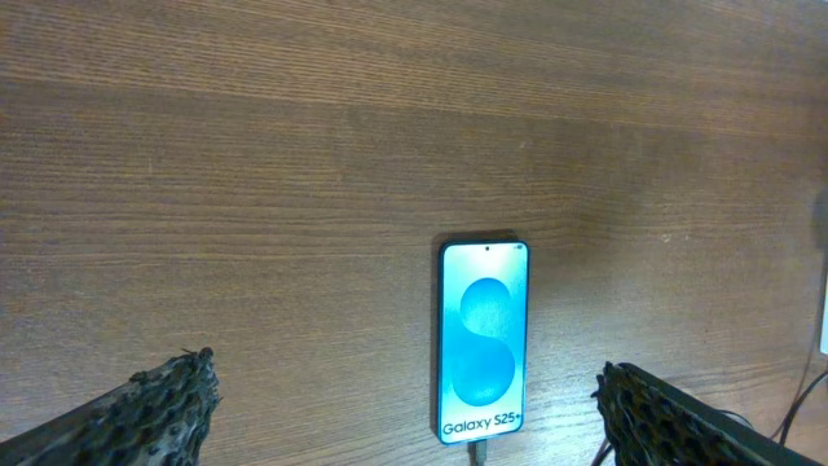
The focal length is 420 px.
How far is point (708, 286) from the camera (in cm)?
42.3
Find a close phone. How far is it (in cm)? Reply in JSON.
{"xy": [484, 266], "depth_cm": 32.1}
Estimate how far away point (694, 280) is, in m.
0.41
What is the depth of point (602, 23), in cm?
35.3
